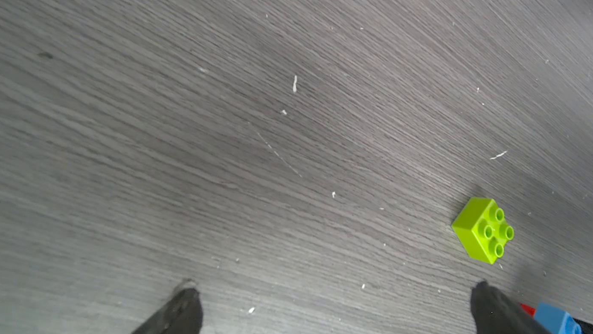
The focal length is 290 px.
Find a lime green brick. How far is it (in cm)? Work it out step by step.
Pixel: (483, 231)
Edges: (464, 246), (503, 212)
Size in pixels = sqrt((503 - 464)^2 + (246 - 212)^2) = 52 px
Real size: about 3.7 cm
Distance = focal length * real size / size in pixels = 290 * 3.7 / 52 = 20.6 cm
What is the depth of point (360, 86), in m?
0.191
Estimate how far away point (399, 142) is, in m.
0.200
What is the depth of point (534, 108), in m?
0.273
